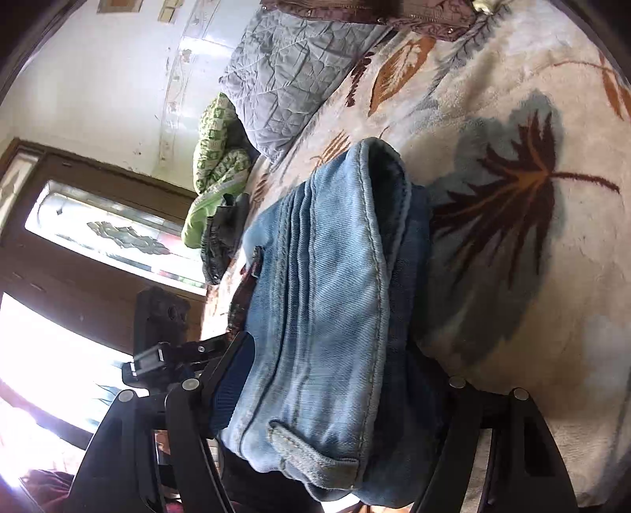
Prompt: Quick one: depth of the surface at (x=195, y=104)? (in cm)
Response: 81.5 centimeters

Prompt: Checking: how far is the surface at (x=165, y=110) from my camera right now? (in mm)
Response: 809 millimeters

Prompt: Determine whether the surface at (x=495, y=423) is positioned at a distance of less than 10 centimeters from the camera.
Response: yes

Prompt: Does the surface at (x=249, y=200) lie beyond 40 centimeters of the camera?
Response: yes

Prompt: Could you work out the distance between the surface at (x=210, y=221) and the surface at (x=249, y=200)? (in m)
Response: 0.129 meters

